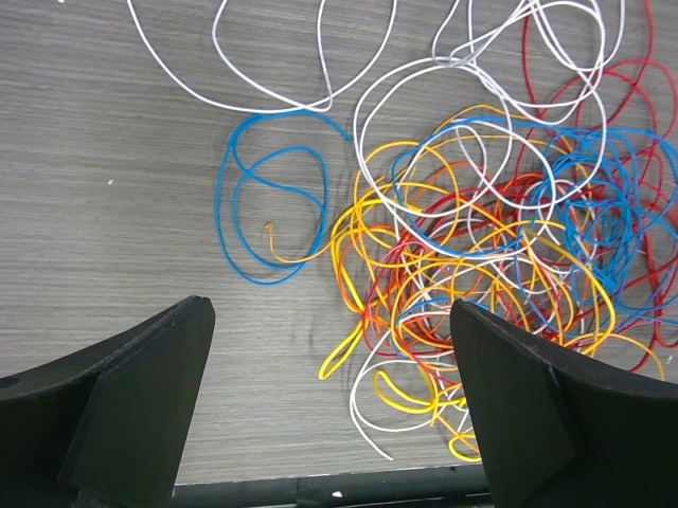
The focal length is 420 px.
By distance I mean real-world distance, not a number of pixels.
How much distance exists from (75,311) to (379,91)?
0.245m

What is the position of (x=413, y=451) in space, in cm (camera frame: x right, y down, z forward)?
(6.1, 16.1, 34.1)

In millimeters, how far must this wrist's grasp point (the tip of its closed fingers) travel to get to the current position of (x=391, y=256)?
133

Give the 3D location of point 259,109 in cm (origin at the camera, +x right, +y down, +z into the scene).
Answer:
(-5.2, -9.4, 26.4)

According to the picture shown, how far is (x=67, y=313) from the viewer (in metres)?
0.263

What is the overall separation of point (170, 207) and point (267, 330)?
0.346ft

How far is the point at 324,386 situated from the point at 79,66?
0.857 feet

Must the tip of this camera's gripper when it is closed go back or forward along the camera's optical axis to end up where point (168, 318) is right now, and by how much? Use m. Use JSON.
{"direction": "back", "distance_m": 0.034}

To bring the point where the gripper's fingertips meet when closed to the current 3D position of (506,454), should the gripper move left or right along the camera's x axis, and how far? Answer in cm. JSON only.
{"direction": "right", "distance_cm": 4.4}

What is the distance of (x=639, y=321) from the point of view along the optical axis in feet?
1.167

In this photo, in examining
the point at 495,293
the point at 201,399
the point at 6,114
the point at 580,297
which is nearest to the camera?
the point at 6,114

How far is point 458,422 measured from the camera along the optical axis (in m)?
0.345

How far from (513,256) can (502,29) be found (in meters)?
0.159

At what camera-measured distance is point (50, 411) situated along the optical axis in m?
0.064

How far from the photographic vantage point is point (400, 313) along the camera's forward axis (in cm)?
28.9

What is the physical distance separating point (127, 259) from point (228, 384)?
4.34 inches

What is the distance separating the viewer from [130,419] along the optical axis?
0.293 feet

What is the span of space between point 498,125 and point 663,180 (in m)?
0.160

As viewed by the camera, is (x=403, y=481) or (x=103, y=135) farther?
(x=403, y=481)

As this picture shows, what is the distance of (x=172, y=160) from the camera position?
25.9 cm

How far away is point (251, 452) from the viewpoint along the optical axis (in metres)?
0.310

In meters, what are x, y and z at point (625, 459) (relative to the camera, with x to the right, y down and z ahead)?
(0.042, 0.030, 0.061)

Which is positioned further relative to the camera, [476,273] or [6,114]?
[476,273]

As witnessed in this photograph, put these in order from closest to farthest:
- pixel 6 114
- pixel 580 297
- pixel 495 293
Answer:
pixel 6 114, pixel 495 293, pixel 580 297

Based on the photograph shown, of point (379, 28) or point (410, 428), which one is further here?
point (410, 428)

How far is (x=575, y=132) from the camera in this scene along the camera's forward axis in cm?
31.5

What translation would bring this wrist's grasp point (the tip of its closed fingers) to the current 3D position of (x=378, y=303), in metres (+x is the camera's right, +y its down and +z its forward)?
(0.030, 0.014, 0.136)
